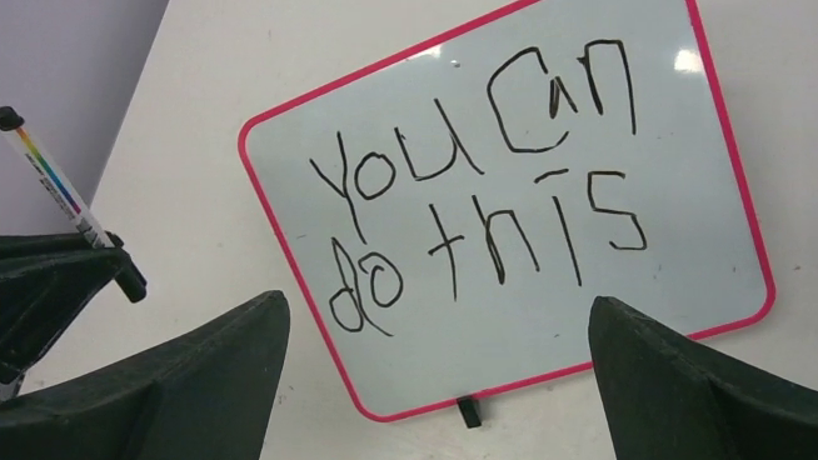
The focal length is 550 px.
The whole board has a width of 34.7 cm.
In camera coordinates, the marker has a depth of 27.8 cm.
The segment joining the marker at [65, 200] and the whole board at [671, 250] has a length of 38.3 cm.
